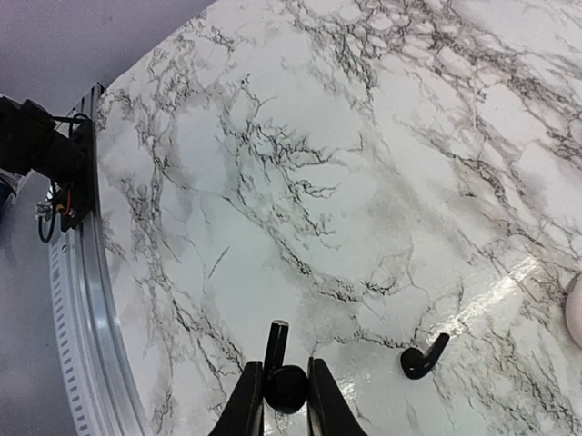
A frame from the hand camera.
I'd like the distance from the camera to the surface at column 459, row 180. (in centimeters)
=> 18.1 centimeters
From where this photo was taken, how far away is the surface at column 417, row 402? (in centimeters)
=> 14.4 centimeters
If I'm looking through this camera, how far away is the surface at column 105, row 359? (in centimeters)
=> 24.3 centimeters
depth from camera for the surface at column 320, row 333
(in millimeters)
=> 182 millimeters
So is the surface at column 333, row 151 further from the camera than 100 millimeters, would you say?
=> Yes
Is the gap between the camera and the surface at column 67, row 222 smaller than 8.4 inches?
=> No
